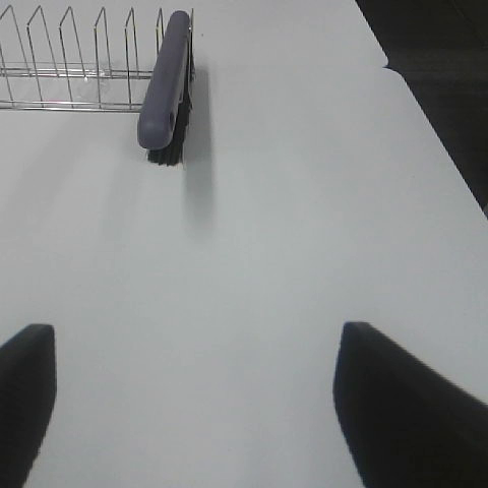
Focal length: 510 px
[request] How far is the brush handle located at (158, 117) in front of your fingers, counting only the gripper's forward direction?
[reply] roughly 319 mm
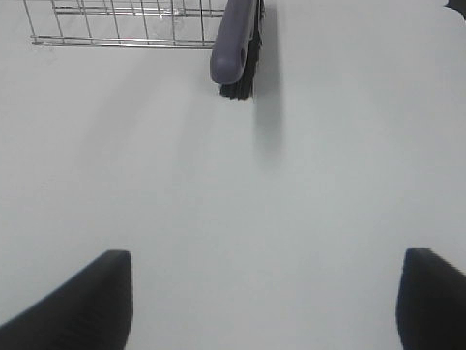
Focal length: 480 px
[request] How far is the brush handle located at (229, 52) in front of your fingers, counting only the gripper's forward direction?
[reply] roughly 320 mm
